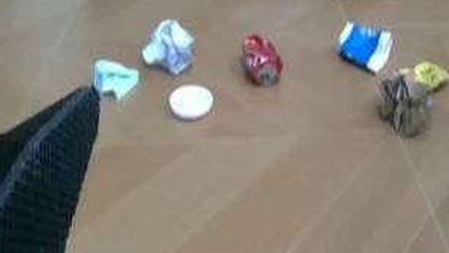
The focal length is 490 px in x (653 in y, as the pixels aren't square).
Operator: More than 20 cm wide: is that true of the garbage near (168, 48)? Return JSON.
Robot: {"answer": false}
